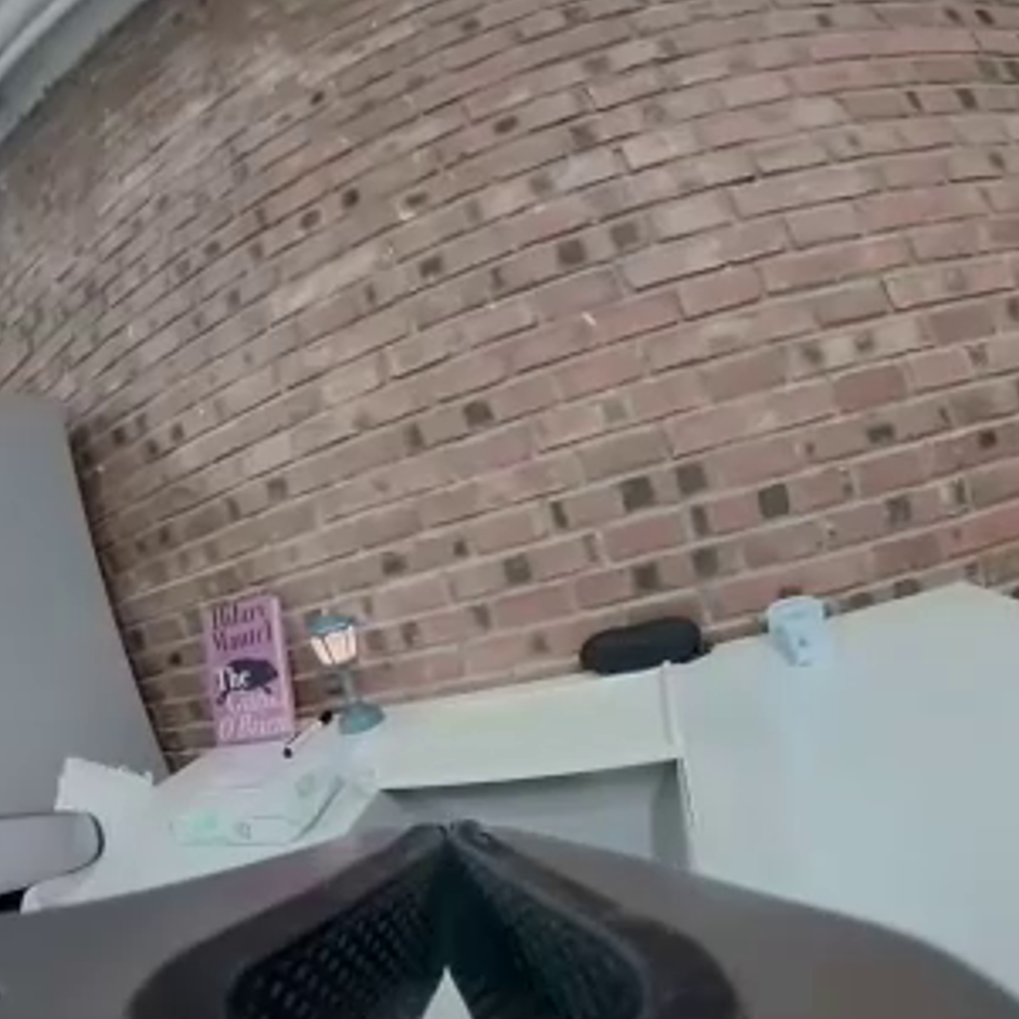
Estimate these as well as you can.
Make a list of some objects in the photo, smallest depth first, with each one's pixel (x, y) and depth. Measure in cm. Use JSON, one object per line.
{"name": "black case", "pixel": [668, 638], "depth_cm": 62.7}
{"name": "small lantern lamp", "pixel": [333, 634], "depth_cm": 73.6}
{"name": "pink book", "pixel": [245, 651], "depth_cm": 84.8}

